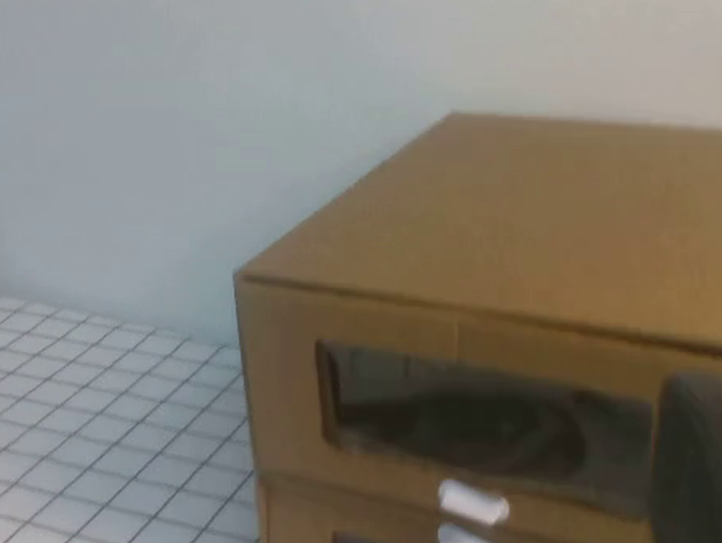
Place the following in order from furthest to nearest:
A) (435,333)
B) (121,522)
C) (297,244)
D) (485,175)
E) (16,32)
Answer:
(16,32) → (121,522) → (485,175) → (297,244) → (435,333)

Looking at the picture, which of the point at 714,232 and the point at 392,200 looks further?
the point at 392,200

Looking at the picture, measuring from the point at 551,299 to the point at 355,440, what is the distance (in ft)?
0.477

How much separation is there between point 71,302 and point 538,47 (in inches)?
26.05

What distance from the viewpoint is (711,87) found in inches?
29.26

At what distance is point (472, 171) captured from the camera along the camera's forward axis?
69.2 cm

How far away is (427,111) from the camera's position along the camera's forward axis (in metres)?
0.858

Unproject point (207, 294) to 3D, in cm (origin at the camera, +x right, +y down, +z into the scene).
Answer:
(-16.9, 2.6, 106.6)

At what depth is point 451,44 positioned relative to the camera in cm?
82.2

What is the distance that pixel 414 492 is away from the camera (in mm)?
554

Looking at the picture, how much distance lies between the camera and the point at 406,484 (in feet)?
1.816

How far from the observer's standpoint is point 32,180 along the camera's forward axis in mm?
1116

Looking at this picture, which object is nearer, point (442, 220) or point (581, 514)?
point (581, 514)

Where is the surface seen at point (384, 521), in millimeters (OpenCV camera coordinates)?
(14, 147, 573)

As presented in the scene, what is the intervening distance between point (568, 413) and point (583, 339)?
0.045 meters

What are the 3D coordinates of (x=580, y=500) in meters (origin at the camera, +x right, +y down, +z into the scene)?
(0.113, 0.118, 0.504)

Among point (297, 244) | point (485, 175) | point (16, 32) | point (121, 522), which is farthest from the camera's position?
point (16, 32)

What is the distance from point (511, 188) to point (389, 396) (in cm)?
19.3

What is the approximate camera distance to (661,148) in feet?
2.353

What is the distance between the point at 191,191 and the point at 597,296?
612 millimetres

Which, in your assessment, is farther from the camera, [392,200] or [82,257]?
[82,257]

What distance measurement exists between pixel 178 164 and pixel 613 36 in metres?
0.467

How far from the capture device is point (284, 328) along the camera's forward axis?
539 mm
